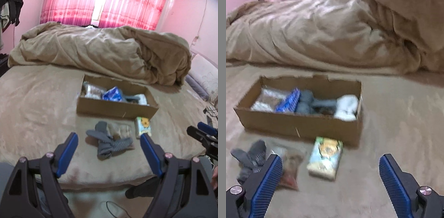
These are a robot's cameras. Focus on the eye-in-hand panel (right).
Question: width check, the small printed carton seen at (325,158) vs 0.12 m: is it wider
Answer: no

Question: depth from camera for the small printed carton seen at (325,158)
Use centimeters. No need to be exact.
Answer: 27 cm from the camera.

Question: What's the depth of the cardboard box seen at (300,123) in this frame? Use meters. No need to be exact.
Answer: Around 0.30 m.

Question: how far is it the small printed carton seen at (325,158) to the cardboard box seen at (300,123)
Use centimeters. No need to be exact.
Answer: About 7 cm apart.

